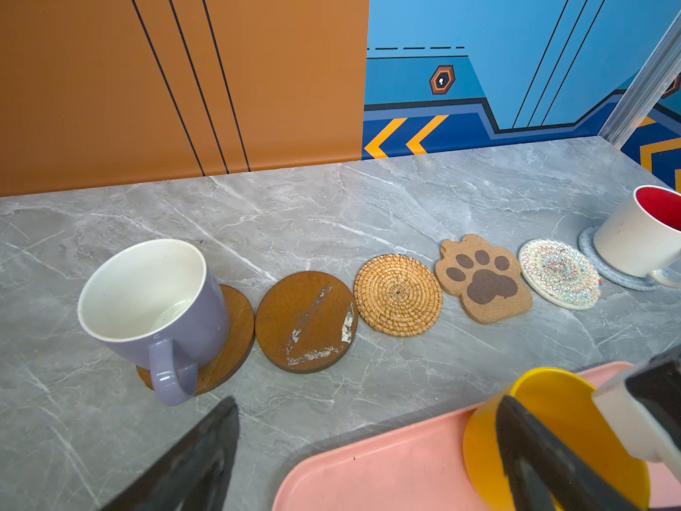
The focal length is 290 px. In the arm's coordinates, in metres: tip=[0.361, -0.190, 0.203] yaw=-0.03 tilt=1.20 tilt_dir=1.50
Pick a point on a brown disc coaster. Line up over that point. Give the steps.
Brown disc coaster: pixel (306, 314)
Going straight down, the gripper lands at: (345, 482)
Offset right in the picture ≈ -0.048 m
Offset up in the picture ≈ 0.135 m
Picture right, in the arm's axes = (cos(yaw), sin(yaw)) = (cos(-0.03), sin(-0.03)) = (1.000, -0.030)
Picture up, in the arm's axes = (-sin(yaw), cos(yaw)) = (0.030, 1.000)
Move = offset right × picture right + offset up × picture up = -0.048 × (1.000, -0.030) + 0.135 × (0.030, 1.000) = (-0.044, 0.136) m
Target = tip + move = (0.361, -0.190) + (-0.044, 0.136) = (0.317, -0.054) m
Distance to move = √((-0.044)² + 0.136²) = 0.143 m
Lined up already (within 0.02 m)? 0.143 ≥ 0.02, so no
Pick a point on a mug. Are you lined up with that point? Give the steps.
Mug: pixel (658, 226)
Going straight down, the gripper lands at: (345, 482)
Offset right in the picture ≈ 0.345 m
Offset up in the picture ≈ 0.208 m
Picture right, in the arm's axes = (cos(yaw), sin(yaw)) = (cos(-0.03), sin(-0.03)) = (1.000, -0.030)
Picture up, in the arm's axes = (-sin(yaw), cos(yaw)) = (0.030, 1.000)
Move = offset right × picture right + offset up × picture up = 0.345 × (1.000, -0.030) + 0.208 × (0.030, 1.000) = (0.351, 0.198) m
Target = tip + move = (0.361, -0.190) + (0.351, 0.198) = (0.712, 0.008) m
Distance to move = √(0.351² + 0.198²) = 0.403 m
Lined up (within 0.02 m)? 0.403 ≥ 0.02, so no
